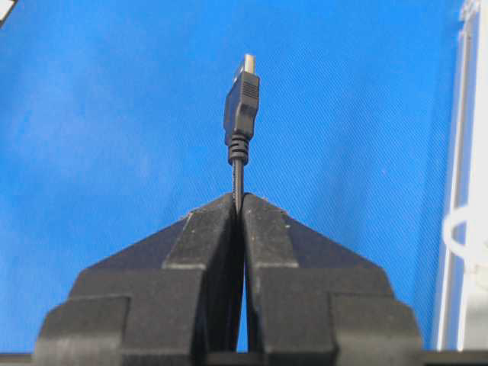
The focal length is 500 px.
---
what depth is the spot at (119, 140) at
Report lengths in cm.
24.7 centimetres
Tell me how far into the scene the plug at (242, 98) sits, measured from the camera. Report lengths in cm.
14.5 centimetres
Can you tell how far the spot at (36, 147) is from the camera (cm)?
24.5 centimetres
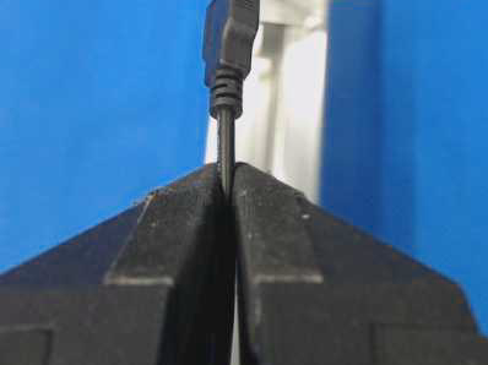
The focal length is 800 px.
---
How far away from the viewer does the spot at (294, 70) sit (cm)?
21.5 centimetres
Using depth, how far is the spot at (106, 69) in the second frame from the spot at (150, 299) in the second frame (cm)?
17.1 centimetres
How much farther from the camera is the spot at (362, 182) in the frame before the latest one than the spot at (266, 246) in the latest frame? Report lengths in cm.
13.9 centimetres
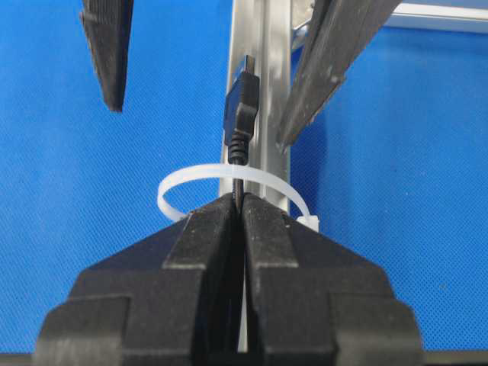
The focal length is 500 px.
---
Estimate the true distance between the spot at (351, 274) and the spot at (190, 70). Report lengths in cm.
19.5 centimetres
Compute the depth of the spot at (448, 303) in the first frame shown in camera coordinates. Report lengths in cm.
20.1 centimetres
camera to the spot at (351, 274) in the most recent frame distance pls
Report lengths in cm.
8.8 centimetres
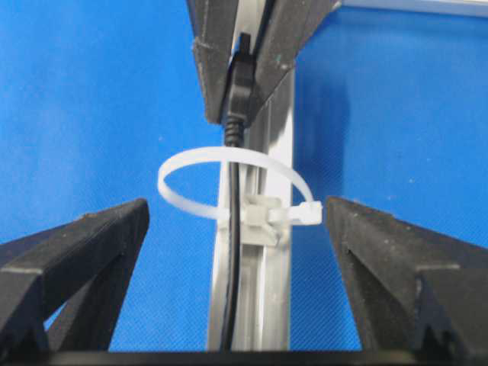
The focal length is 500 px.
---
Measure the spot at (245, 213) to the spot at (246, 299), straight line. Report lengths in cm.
3.2 centimetres
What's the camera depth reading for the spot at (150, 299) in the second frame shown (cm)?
8.0 centimetres
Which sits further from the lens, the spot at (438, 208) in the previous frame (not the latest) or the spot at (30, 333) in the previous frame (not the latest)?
the spot at (438, 208) in the previous frame (not the latest)
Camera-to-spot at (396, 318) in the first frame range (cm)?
7.7 centimetres
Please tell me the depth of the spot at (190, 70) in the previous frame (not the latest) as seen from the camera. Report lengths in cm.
26.1 centimetres
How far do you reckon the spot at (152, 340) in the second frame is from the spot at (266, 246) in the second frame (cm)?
2.8 centimetres
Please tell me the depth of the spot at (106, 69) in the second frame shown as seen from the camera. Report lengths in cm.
24.1 centimetres
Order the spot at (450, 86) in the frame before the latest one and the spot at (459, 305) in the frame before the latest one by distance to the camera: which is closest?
the spot at (459, 305) in the frame before the latest one
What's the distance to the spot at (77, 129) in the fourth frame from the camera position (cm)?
23.4 centimetres
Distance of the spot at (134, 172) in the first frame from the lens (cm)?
23.9 centimetres
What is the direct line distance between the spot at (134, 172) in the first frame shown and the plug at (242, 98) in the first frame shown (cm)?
10.9 centimetres
